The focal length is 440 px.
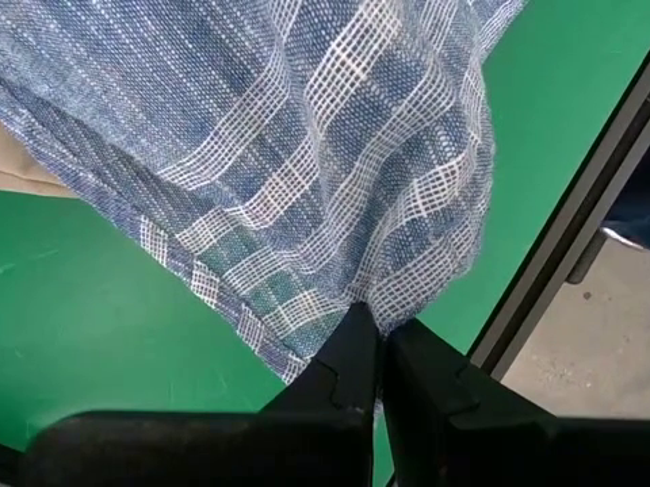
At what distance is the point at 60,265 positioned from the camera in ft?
0.597

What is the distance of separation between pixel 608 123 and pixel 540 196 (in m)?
0.039

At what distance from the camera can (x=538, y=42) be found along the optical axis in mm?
167

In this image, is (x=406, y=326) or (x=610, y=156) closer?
(x=406, y=326)

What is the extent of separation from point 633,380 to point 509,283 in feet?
4.326

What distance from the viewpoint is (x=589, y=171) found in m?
0.182

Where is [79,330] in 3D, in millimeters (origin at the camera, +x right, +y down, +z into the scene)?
(-108, 38, 190)

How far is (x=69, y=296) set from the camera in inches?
7.32

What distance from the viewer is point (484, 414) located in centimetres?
5.7

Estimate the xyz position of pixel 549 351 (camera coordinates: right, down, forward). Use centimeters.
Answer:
(59.8, 28.7, 116.5)

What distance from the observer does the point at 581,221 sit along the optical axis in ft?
0.616

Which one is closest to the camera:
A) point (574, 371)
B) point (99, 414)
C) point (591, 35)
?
point (99, 414)

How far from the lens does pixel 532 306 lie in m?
0.199

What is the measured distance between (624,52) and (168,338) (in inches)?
8.64

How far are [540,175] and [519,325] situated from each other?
6.9 centimetres

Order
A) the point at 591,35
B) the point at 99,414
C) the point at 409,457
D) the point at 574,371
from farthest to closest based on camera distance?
1. the point at 574,371
2. the point at 591,35
3. the point at 409,457
4. the point at 99,414

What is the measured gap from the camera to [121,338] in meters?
0.191

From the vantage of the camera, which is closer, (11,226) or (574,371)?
(11,226)

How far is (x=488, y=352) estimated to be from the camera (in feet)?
0.667

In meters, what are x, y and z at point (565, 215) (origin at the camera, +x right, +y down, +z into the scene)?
(0.102, -0.012, 0.186)

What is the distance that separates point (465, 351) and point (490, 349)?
0.012 metres

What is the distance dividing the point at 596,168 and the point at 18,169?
0.692ft

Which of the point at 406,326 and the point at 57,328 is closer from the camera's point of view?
the point at 406,326
